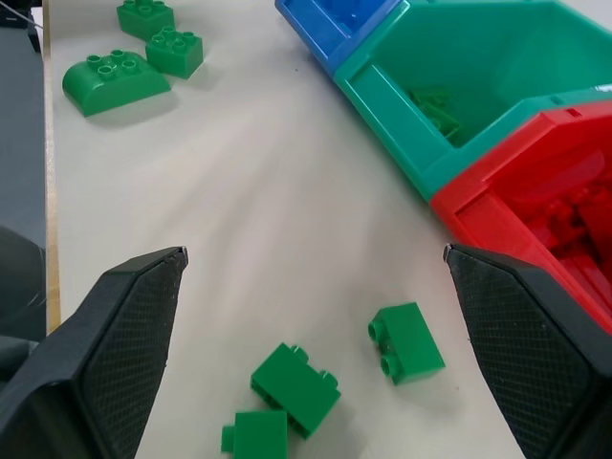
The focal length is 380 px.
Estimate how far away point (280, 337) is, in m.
0.170
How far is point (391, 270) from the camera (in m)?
0.199
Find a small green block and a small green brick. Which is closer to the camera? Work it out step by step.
Small green block: pixel (398, 330), depth ~ 16.4 cm
Small green brick: pixel (175, 53), depth ~ 26.8 cm
Compare the depths: 16.4 < 26.8
Answer: small green block
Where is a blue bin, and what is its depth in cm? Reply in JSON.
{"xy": [332, 26], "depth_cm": 27.0}
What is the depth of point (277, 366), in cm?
14.9
